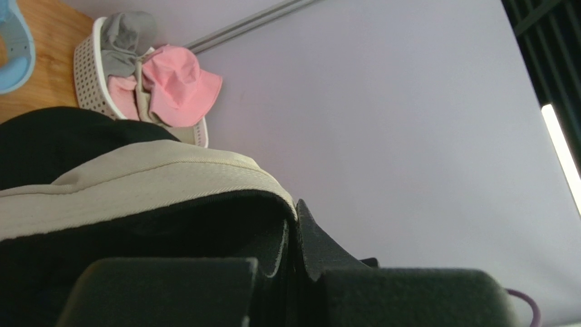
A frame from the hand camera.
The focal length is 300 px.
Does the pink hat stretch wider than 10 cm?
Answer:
yes
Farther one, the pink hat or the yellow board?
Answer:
the pink hat
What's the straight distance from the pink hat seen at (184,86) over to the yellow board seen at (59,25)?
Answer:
26.6 cm
